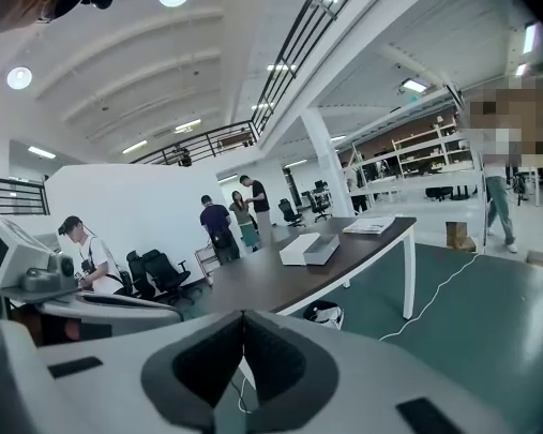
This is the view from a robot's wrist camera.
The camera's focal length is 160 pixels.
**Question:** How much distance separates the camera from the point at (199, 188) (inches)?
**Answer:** 113.4in.

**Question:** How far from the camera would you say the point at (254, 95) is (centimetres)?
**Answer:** 472.4cm.

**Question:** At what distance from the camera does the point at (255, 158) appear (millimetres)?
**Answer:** 4740mm.

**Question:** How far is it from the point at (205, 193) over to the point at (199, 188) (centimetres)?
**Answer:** 14.8cm.

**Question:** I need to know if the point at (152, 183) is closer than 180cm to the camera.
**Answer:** No.

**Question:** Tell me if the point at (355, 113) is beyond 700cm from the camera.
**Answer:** No.

